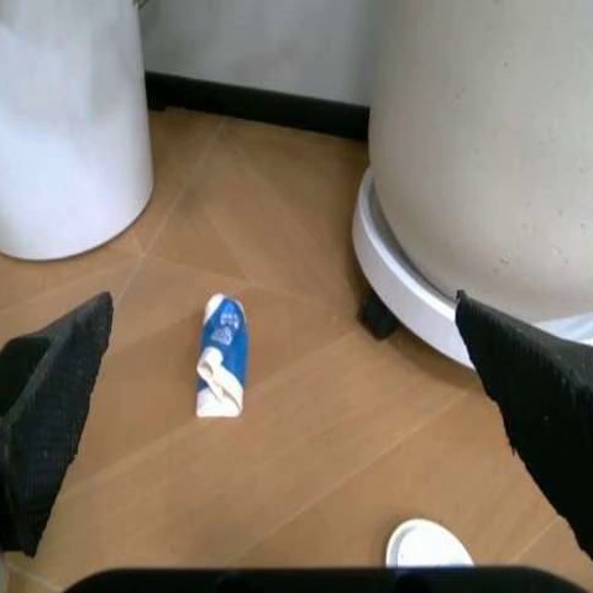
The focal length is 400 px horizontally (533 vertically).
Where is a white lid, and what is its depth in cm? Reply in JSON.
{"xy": [428, 546], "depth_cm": 42.0}
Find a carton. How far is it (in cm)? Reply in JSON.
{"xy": [220, 370], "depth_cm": 50.8}
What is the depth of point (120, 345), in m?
0.599
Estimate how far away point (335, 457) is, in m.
0.494
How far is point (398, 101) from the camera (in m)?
0.464
